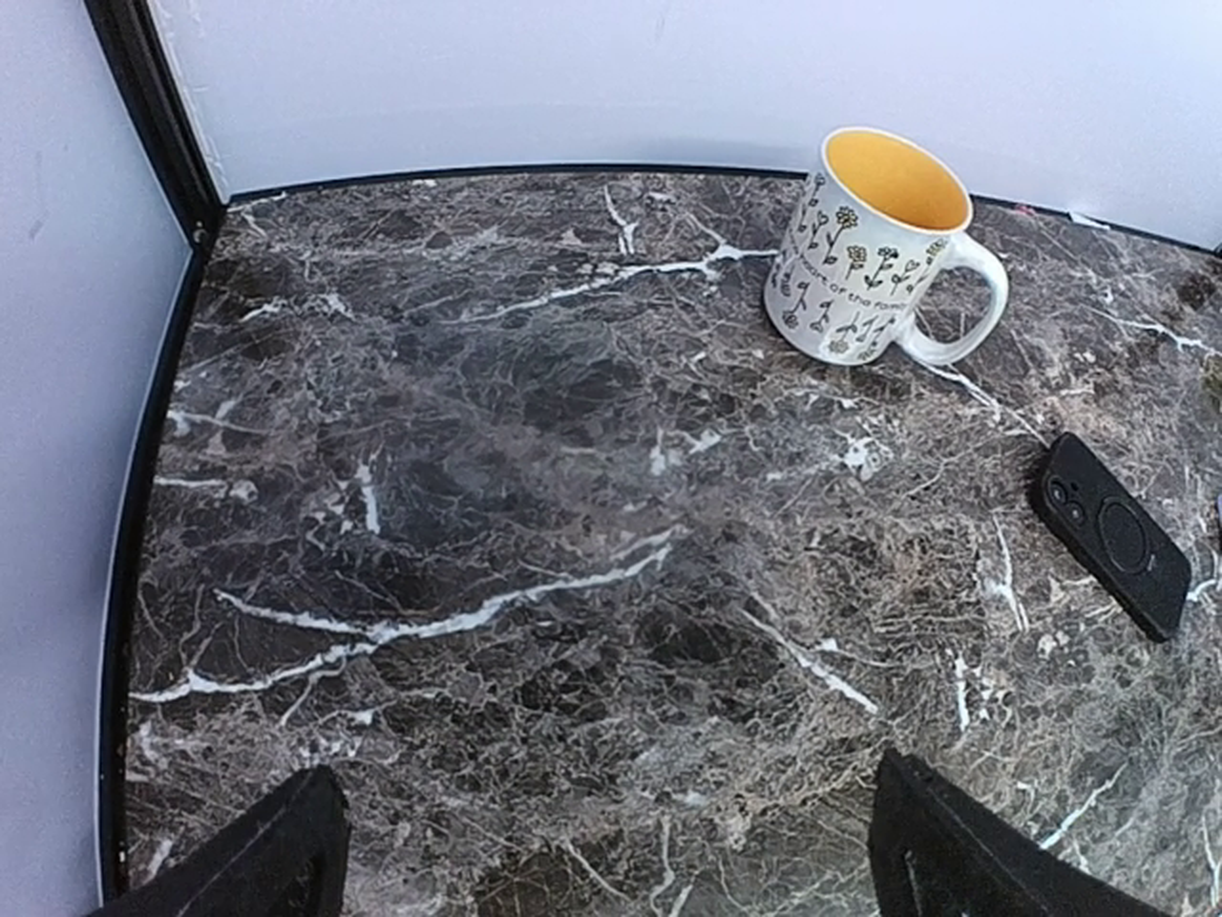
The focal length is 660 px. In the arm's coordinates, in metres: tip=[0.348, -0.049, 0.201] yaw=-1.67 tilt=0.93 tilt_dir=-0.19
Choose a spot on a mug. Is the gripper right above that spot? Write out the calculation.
Mug: pixel (869, 245)
Spot straight below the gripper: (561, 801)
Offset right in the image ≈ 0.143 m
Offset up in the image ≈ 0.233 m
Image right, in the arm's axes = (cos(yaw), sin(yaw)) = (cos(-1.67), sin(-1.67)) = (-0.099, -0.995)
Image up, in the arm's axes = (-sin(yaw), cos(yaw)) = (0.995, -0.099)
Move = offset right × image right + offset up × image up = 0.143 × (-0.099, -0.995) + 0.233 × (0.995, -0.099) = (0.218, -0.165) m
New position = tip + move = (0.348, -0.049) + (0.218, -0.165) = (0.566, -0.214) m
Length of the move = √(0.218² + (-0.165)²) = 0.273 m
Lined up (within 0.02 m)? 0.273 ≥ 0.02, so no
